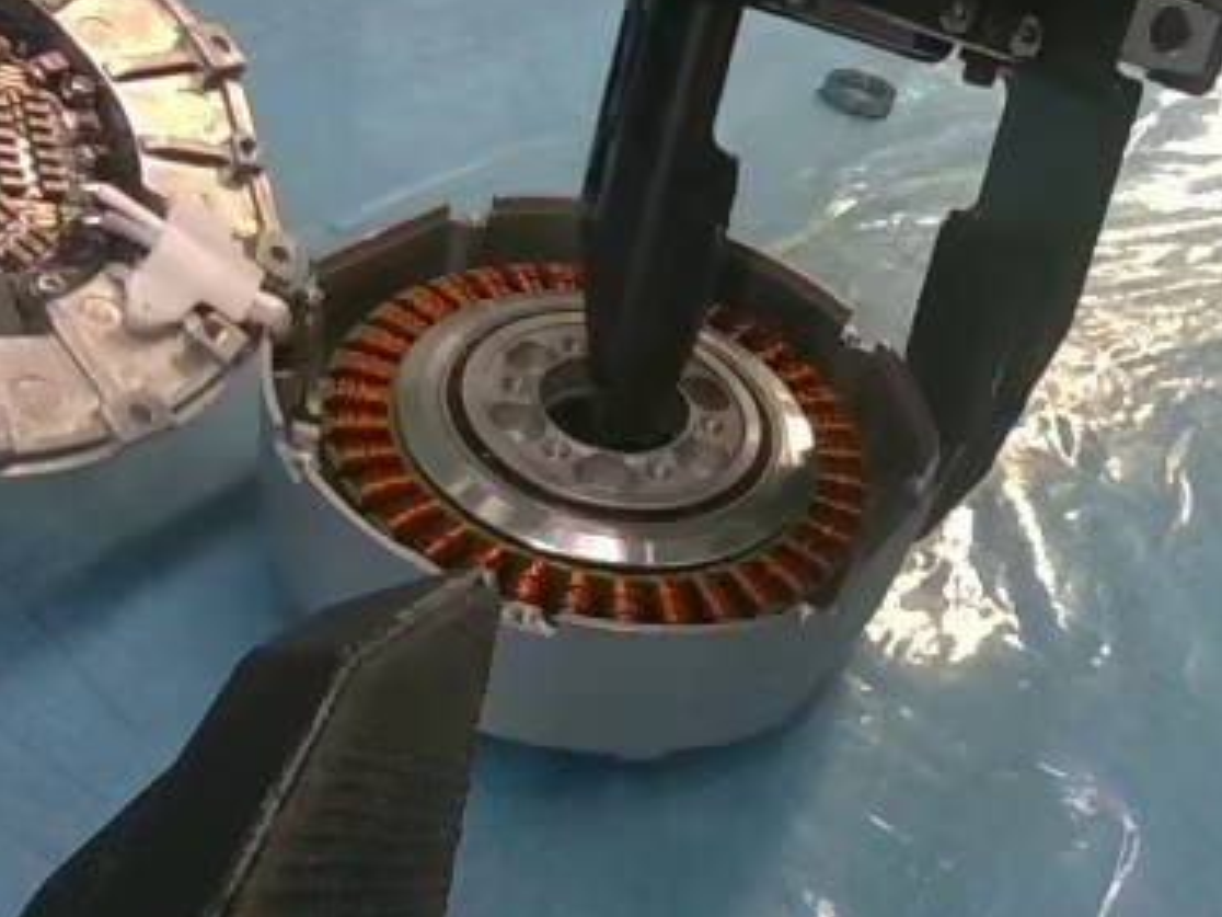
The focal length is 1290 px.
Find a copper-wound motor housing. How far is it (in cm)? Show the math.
Location: (691, 580)
Opposite edges: (307, 315), (861, 624)
Size in the image = √((861 - 307)² + (624 - 315)²) = 634 px
True size ≈ 9.1 cm
Depth = focal length × true size / size in the image = 1290 × 9.1 / 634 = 18.5 cm
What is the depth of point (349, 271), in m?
0.190
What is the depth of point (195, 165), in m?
0.177
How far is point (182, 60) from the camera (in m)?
0.181
